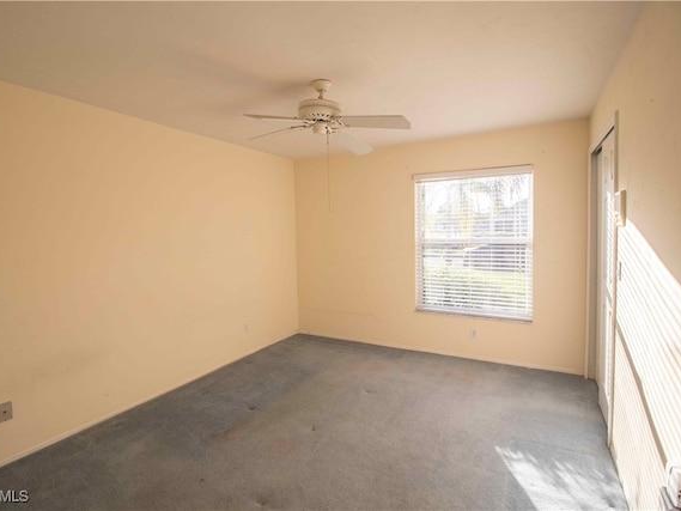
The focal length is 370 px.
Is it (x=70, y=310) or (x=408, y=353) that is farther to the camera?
(x=408, y=353)

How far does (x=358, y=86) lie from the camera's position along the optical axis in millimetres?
2480

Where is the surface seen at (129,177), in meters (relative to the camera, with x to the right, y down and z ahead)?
(-1.74, -0.64, 3.01)

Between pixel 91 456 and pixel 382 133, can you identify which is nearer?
pixel 91 456

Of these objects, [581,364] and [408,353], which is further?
[408,353]

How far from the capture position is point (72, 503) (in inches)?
77.0

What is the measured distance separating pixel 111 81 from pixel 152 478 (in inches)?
96.5

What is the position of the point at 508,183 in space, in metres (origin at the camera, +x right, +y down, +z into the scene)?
(1.70, -0.73, 3.83)

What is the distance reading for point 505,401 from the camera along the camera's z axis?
121 inches

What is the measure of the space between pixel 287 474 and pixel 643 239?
7.26ft

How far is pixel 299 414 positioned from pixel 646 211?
2507 millimetres

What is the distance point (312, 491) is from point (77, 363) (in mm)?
1962

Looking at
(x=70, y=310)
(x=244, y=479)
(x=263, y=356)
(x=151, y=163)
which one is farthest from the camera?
(x=263, y=356)

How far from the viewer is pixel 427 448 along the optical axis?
7.96 feet

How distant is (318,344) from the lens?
4681mm

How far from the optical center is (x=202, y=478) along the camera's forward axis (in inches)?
84.8

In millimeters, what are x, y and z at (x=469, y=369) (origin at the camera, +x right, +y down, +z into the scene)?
(1290, 1139, 3772)

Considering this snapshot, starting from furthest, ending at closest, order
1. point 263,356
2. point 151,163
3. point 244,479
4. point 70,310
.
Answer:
point 263,356
point 151,163
point 70,310
point 244,479

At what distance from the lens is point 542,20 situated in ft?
5.91

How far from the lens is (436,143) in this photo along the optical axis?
13.4 ft

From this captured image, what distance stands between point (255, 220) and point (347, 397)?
7.56 feet

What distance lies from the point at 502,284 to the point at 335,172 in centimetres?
235

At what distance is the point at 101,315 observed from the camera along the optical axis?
2.82 m
